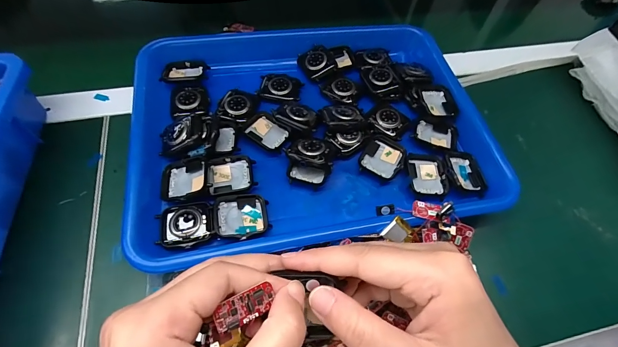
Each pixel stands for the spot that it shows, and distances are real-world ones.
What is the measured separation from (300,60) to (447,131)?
0.179m

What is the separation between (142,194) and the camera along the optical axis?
0.820 ft

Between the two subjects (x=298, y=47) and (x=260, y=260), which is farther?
(x=298, y=47)

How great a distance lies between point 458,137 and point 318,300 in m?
0.246

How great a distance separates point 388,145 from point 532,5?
1.067 meters

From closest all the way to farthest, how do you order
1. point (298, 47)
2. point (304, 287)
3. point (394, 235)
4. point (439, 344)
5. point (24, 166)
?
point (439, 344), point (304, 287), point (394, 235), point (24, 166), point (298, 47)

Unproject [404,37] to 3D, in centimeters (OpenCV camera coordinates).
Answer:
(11.7, -16.7, 38.3)

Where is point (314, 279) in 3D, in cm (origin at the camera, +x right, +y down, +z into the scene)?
(0.3, 5.4, 16.0)

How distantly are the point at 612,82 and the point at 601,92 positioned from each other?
0.050ft

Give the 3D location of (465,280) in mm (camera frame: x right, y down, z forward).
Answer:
(69, 48, 139)

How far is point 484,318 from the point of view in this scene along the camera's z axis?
13.8 centimetres

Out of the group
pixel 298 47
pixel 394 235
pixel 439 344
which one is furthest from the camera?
pixel 298 47

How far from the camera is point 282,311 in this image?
5.39 inches

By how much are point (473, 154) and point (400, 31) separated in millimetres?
178

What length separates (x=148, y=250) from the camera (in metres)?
0.233

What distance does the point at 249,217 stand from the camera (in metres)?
0.262

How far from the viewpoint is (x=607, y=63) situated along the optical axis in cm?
35.2

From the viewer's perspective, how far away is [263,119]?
0.311 metres

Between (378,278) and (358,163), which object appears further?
(358,163)

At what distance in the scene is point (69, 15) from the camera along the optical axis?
1148 mm

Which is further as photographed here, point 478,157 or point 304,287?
point 478,157

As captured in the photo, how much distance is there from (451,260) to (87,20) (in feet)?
4.820

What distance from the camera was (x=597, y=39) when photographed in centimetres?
37.0
